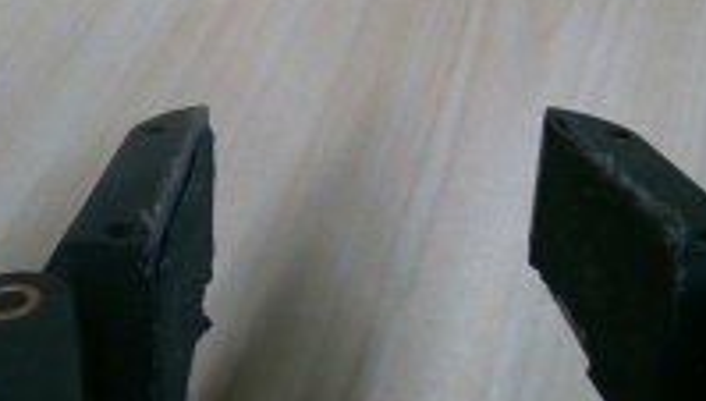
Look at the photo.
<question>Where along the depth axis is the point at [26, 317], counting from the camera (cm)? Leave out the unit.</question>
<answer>6.7</answer>
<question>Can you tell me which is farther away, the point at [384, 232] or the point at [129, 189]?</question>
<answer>point at [384, 232]</answer>
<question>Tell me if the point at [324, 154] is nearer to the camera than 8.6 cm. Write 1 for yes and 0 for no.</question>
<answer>0</answer>
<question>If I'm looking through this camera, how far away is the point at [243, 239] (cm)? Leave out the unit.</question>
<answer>13.5</answer>
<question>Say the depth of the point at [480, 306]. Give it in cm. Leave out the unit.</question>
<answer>14.3</answer>
